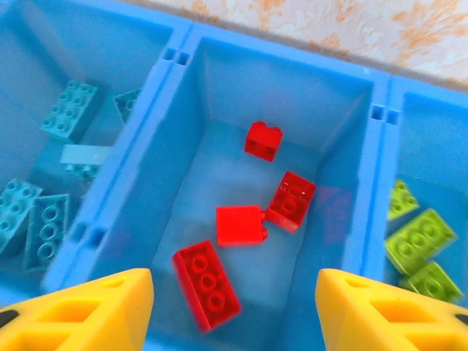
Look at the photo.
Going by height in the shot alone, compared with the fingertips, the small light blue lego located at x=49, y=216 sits higher.
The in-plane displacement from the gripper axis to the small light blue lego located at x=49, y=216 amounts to 16.6 centimeters left and 7.2 centimeters down.
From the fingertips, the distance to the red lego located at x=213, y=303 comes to 15.2 centimeters.
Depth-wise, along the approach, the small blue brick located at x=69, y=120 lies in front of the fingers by 21.3 centimeters.
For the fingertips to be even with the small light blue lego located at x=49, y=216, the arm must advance 14.4 centimeters.
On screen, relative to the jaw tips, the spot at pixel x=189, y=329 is lower.
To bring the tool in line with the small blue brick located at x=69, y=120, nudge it left.
